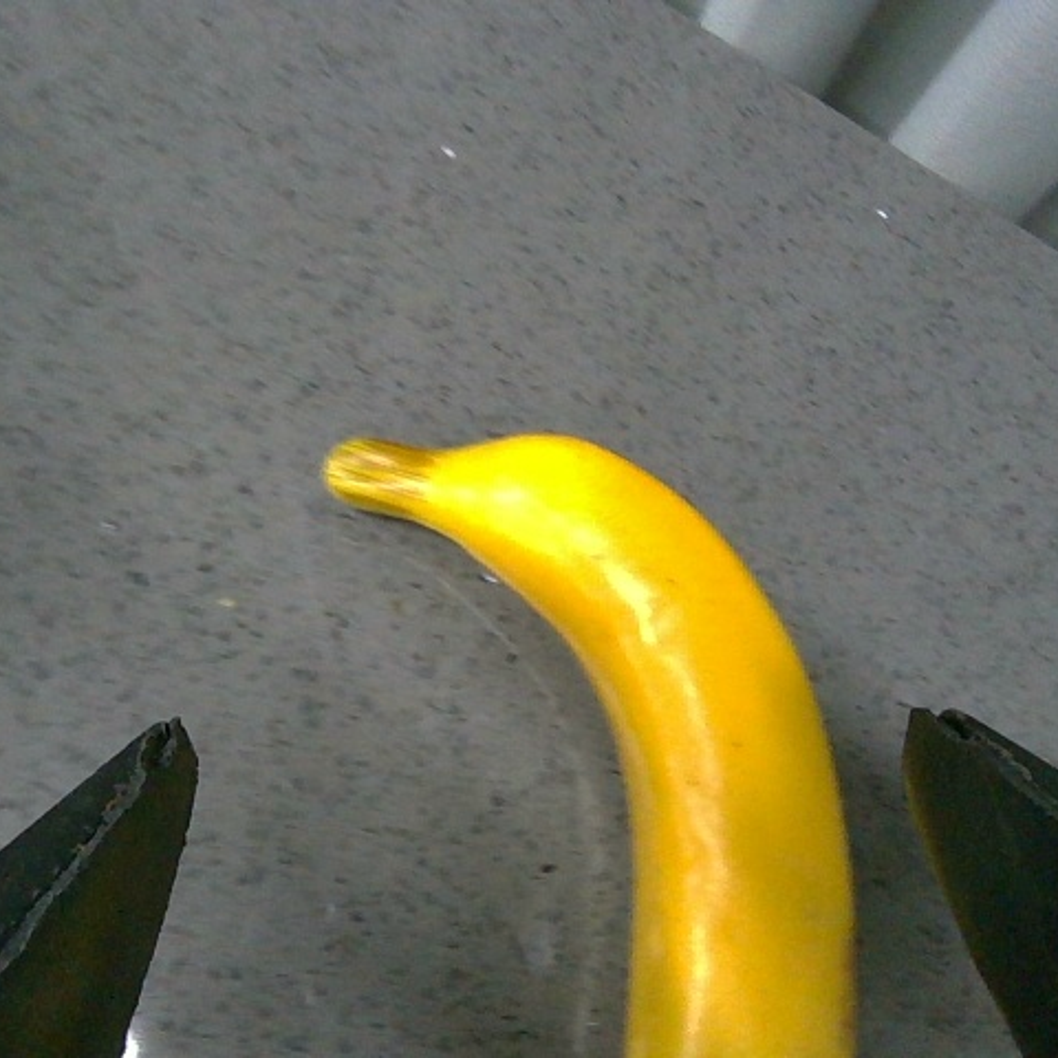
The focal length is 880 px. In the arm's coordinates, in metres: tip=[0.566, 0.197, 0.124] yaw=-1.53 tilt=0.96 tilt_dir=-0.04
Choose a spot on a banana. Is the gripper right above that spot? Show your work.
Banana: at (695, 704)
Going straight down, the gripper lands at: (433, 825)
Offset right in the picture ~ 0.043 m
Offset up in the picture ~ 0.018 m
Picture right, in the arm's axes = (cos(yaw), sin(yaw)) = (cos(-1.53), sin(-1.53)) = (0.041, -0.999)
Picture up, in the arm's axes = (-sin(yaw), cos(yaw)) = (0.999, 0.041)
Move = offset right * picture right + offset up * picture up = 0.043 * (0.041, -0.999) + 0.018 * (0.999, 0.041) = (0.020, -0.042) m
New position = tip + move = (0.566, 0.197) + (0.020, -0.042) = (0.586, 0.155) m
Distance to move = sqrt(0.020**2 + (-0.042)**2) = 0.047 m
Lined up (within 0.02 m)? 0.047 >= 0.02, so no
